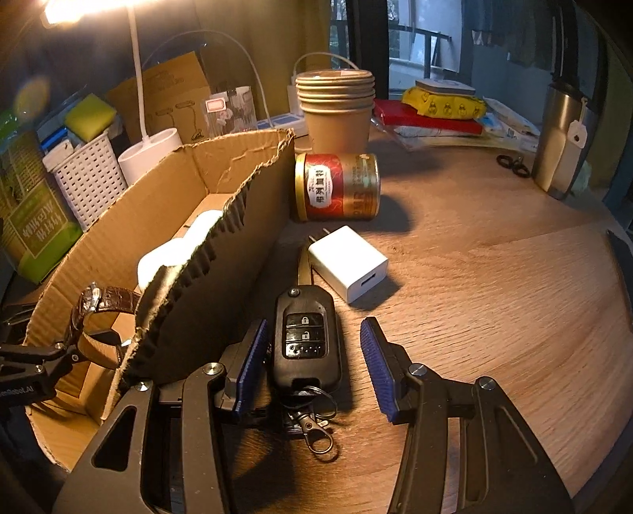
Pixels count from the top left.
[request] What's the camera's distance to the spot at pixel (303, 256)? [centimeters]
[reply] 17.9 cm.
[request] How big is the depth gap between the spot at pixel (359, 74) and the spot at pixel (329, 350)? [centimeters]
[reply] 4.8 cm.
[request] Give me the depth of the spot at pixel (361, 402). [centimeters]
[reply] 11.1 cm.
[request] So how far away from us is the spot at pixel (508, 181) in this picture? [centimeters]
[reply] 23.6 cm.
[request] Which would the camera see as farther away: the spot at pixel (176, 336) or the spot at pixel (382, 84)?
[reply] The spot at pixel (382, 84).
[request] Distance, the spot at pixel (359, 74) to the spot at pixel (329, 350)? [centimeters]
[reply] 21.1 cm.
